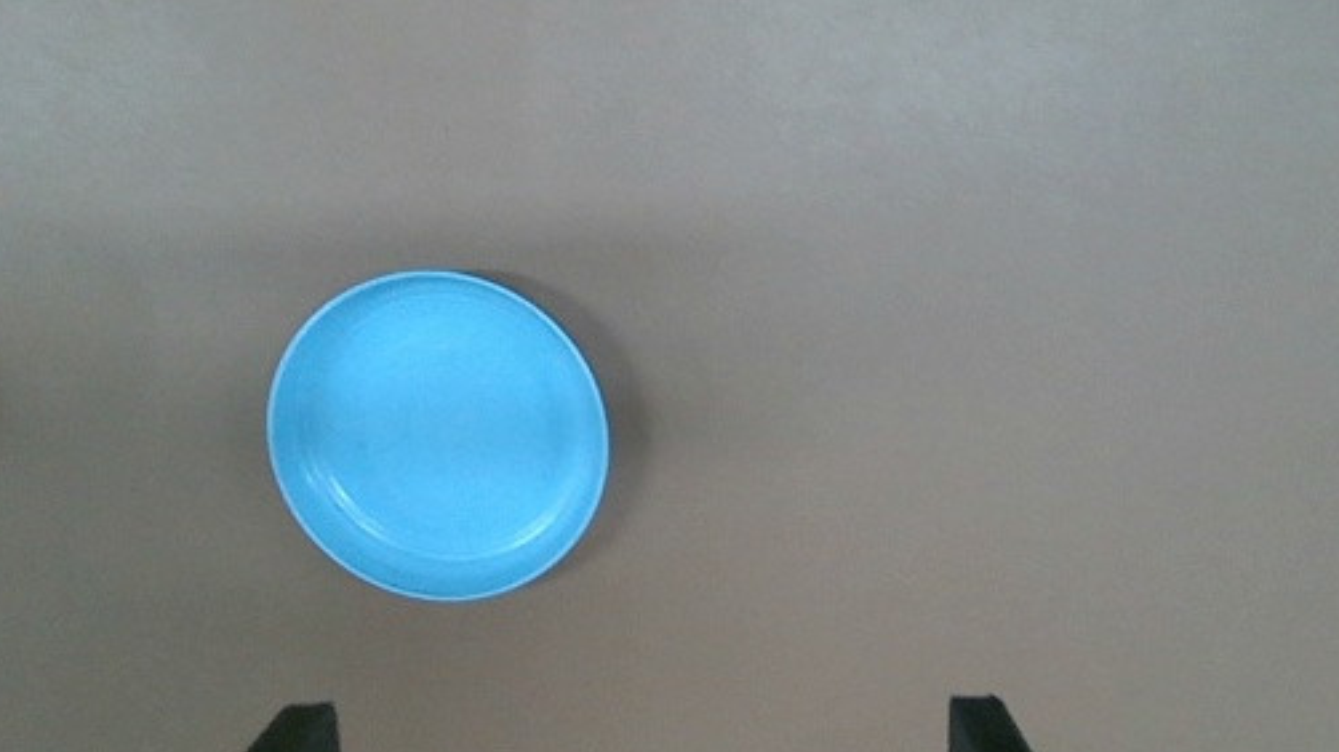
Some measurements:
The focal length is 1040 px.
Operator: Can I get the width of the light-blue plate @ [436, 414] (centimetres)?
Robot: 19.6 centimetres
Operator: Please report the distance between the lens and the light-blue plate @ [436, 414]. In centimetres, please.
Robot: 60.7 centimetres
